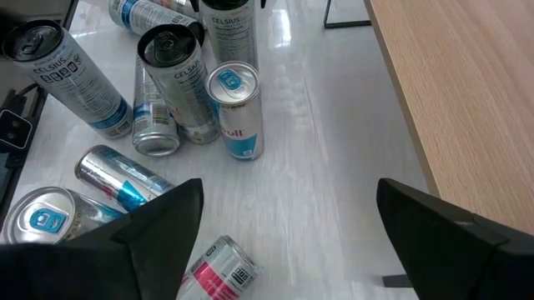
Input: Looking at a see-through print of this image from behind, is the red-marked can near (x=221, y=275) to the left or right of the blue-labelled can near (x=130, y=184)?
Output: left
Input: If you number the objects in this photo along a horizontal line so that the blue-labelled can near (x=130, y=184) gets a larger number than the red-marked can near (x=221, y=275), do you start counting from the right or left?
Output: right
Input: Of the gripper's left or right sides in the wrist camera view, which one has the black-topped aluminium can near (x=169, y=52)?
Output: left
